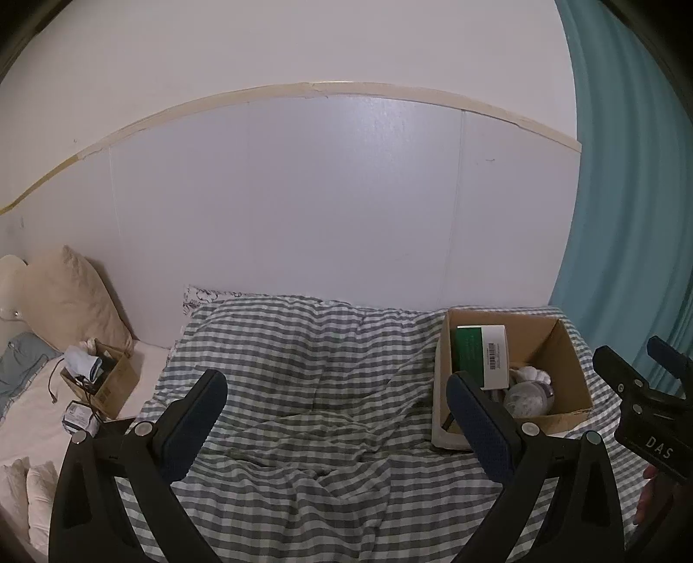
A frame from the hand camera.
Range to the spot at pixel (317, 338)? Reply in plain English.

I'd say 46.5 centimetres.

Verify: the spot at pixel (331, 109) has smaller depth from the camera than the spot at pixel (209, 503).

No

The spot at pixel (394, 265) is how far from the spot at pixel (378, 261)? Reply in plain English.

Somewhere around 3.3 centimetres.

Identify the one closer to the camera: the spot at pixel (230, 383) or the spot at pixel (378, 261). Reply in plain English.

The spot at pixel (230, 383) sits closer.

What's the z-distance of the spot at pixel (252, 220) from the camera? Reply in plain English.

Somewhere near 48.2 centimetres.

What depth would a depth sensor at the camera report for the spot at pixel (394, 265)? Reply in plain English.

The depth is 51.3 centimetres.

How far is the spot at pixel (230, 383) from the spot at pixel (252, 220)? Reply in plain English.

30.2 centimetres or so.

